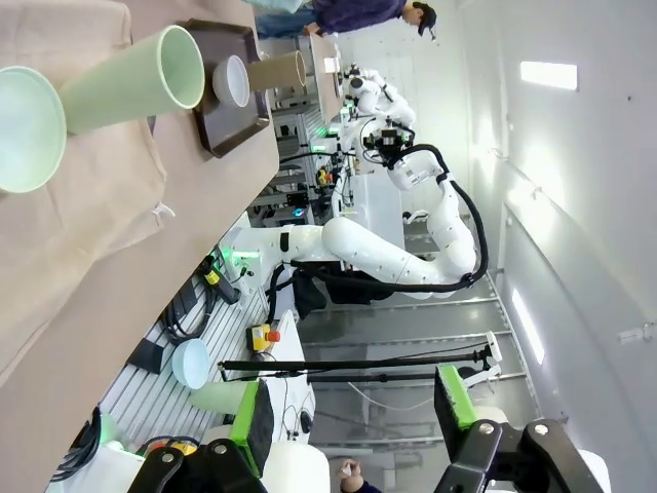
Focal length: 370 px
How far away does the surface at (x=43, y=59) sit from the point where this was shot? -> Around 30.3 cm.
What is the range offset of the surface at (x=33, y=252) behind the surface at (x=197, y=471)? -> Around 23.8 cm.
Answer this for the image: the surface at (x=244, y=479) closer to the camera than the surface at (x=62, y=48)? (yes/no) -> Yes.
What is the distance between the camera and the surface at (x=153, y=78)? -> Around 31.3 cm.
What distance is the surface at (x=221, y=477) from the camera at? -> Around 8.9 cm.
